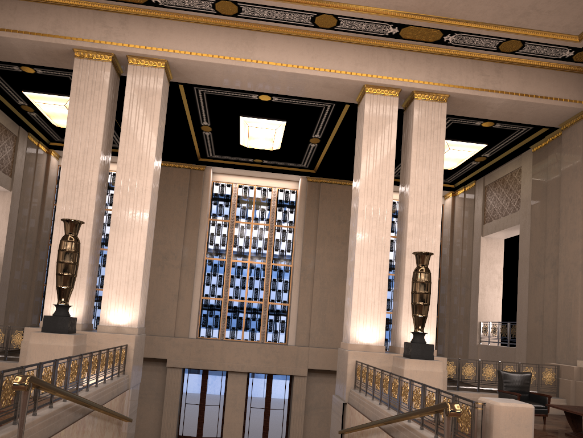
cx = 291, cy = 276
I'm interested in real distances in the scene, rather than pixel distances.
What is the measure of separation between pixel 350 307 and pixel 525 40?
6236 mm

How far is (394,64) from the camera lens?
10.2 m

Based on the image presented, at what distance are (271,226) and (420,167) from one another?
7.77m

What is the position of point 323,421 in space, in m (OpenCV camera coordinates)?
(1.04, 4.78, 16.56)

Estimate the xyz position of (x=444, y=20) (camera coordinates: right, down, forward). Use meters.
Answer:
(2.90, -4.82, 9.47)

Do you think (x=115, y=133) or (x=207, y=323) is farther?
(x=207, y=323)

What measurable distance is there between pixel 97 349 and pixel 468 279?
11458 mm

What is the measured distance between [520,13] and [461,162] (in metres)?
5.36

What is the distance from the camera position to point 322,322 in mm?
16525

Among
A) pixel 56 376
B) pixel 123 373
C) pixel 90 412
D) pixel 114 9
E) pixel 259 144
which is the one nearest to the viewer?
pixel 56 376

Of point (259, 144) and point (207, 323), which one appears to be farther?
point (207, 323)

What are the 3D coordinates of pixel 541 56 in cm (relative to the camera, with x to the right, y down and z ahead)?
(513, -453, 1031)

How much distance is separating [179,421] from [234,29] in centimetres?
1157

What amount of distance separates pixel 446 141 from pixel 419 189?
3.71m

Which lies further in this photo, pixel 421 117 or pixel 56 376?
pixel 421 117

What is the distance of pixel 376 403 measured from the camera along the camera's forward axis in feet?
25.6

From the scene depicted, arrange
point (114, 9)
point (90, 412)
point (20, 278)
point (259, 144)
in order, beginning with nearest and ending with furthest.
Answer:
point (90, 412), point (114, 9), point (259, 144), point (20, 278)

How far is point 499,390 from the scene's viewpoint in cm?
903

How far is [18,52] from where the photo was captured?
10038mm

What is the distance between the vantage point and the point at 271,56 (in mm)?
9966

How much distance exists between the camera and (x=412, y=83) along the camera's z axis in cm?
1022

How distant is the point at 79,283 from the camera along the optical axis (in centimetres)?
939

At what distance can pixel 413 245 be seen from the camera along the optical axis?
1010 centimetres
